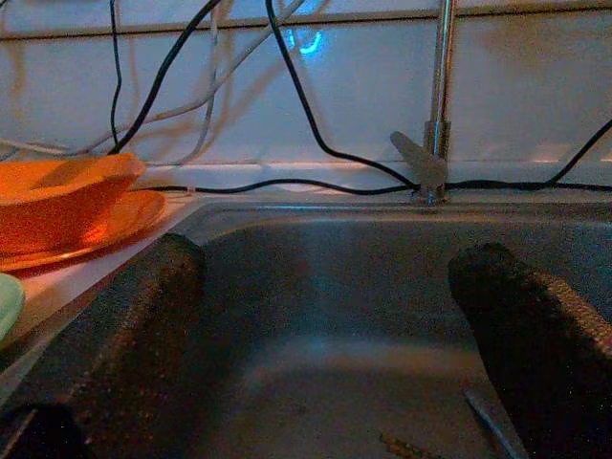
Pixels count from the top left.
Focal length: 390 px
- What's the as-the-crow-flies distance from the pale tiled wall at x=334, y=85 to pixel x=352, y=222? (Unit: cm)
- 17.0cm
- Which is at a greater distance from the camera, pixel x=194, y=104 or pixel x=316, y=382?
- Pixel x=194, y=104
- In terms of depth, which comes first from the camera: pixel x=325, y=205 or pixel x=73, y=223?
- Pixel x=73, y=223
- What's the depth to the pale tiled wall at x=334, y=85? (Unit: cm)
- 46.2cm
